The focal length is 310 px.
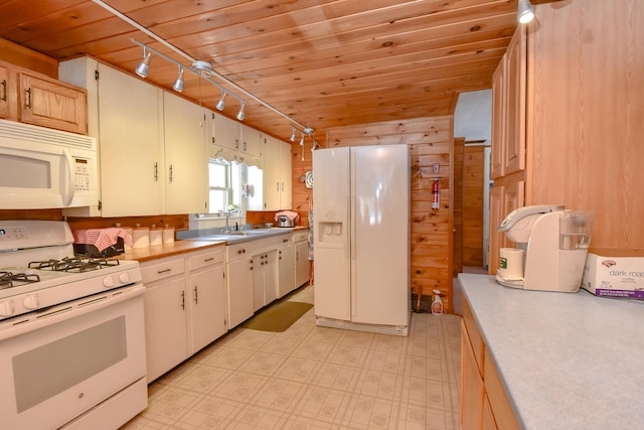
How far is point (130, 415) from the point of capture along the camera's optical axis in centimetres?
175

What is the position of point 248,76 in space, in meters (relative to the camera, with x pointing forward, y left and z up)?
(2.39, 0.58, 1.08)

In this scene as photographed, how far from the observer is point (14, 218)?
5.95 feet

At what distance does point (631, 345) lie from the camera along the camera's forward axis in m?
0.80

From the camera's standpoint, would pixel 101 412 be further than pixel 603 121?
Yes

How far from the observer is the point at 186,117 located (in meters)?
2.79

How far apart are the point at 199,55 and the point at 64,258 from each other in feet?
5.05

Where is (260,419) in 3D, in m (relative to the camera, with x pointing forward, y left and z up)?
(1.81, 0.36, -1.20)

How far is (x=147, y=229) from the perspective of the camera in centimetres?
249

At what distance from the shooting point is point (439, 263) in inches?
135

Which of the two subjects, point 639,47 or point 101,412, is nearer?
point 639,47

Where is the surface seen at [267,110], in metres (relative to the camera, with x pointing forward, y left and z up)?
(3.27, 0.58, 1.12)

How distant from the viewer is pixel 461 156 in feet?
16.1

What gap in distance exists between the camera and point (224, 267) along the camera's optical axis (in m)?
2.79

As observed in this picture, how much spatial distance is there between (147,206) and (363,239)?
1.85 m

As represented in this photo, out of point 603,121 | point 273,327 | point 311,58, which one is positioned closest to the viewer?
point 603,121

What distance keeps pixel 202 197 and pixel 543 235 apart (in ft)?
8.99

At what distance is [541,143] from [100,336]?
94.0 inches

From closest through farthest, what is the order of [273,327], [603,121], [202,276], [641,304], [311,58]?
1. [641,304]
2. [603,121]
3. [311,58]
4. [202,276]
5. [273,327]

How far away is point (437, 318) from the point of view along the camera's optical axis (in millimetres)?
3311

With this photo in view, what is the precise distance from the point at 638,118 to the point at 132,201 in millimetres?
2940

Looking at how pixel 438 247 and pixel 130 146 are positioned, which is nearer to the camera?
pixel 130 146

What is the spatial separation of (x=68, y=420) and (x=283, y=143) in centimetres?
388
